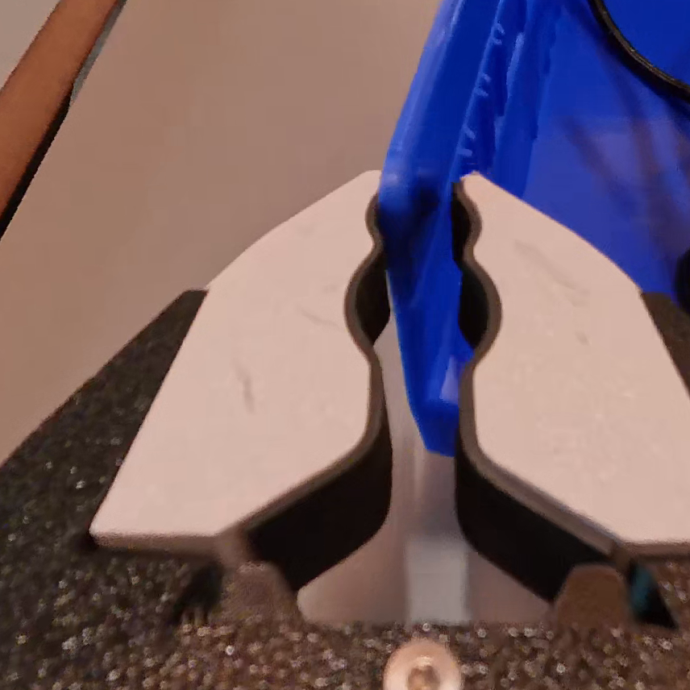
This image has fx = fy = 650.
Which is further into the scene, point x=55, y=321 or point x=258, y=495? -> Point x=55, y=321
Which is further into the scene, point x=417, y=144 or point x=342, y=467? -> Point x=417, y=144
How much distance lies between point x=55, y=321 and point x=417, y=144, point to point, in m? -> 0.176 m
